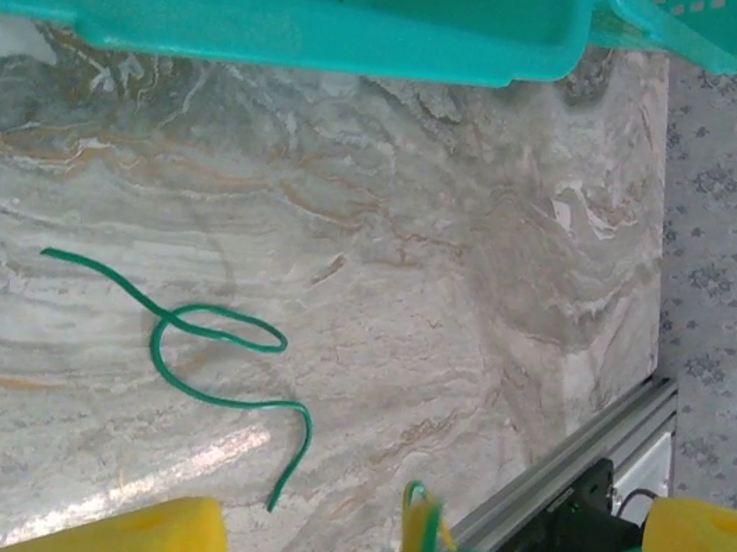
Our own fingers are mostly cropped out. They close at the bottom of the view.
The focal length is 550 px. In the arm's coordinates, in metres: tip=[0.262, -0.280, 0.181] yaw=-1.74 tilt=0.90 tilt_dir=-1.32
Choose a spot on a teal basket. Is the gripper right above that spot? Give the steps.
Teal basket: at (134, 20)
Spot straight below the gripper: (97, 381)
Offset right in the picture ~ -0.022 m, after correcting for the viewing angle (in raw pixels, the point is right of the landing spot)
Offset up in the picture ~ 0.092 m
Picture right, in the arm's axes = (cos(yaw), sin(yaw)) = (cos(-1.74), sin(-1.74)) = (-0.168, -0.986)
Picture up, in the arm's axes = (-sin(yaw), cos(yaw)) = (0.986, -0.168)
Move = offset right * picture right + offset up * picture up = -0.022 * (-0.168, -0.986) + 0.092 * (0.986, -0.168) = (0.094, 0.006) m
Target = tip + move = (0.262, -0.280) + (0.094, 0.006) = (0.356, -0.274) m
Distance to move = sqrt(0.094**2 + 0.006**2) = 0.094 m
Lined up (within 0.02 m)? 0.094 >= 0.02, so no
